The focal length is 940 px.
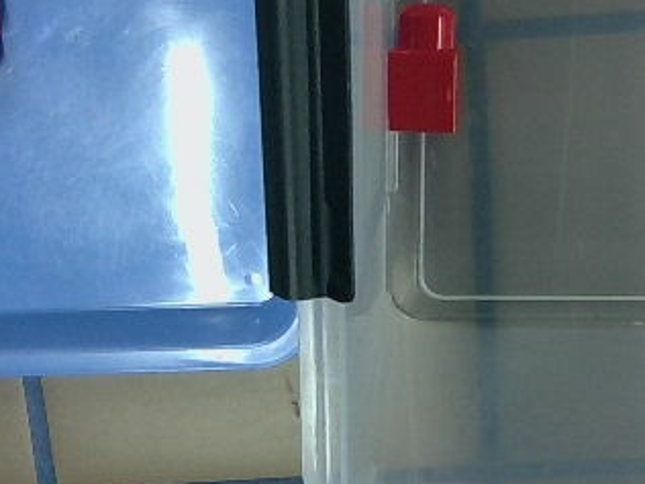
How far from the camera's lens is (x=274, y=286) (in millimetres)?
301

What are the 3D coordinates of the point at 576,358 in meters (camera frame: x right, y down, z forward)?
(0.133, 0.061, 0.492)

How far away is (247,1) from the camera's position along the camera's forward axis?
1.490 feet

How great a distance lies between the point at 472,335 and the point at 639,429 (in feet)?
0.345

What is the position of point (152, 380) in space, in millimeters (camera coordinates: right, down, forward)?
(-90, 73, 515)

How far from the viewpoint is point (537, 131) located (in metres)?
0.459

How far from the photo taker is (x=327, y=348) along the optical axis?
31.3 centimetres

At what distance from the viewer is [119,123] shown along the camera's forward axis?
47.5 centimetres

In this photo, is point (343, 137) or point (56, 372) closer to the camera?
point (343, 137)

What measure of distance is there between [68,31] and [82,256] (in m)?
0.114

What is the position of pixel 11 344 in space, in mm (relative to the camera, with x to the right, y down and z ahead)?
(-156, 51, 492)

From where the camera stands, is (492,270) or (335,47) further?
(492,270)

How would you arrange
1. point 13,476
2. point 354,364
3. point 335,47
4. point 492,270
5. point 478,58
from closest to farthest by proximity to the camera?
point 335,47 < point 354,364 < point 478,58 < point 492,270 < point 13,476

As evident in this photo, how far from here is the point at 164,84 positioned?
1.536 feet

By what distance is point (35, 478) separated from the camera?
536 mm

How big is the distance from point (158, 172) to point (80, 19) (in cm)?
8.3

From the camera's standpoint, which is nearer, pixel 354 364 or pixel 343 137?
pixel 343 137

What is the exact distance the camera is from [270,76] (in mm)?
283

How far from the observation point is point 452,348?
49.5 cm

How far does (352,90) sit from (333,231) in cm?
4.4

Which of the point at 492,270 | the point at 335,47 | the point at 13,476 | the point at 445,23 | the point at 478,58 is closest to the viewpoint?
the point at 335,47

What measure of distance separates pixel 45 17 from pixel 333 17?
0.239 m

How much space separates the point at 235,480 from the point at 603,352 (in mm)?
210
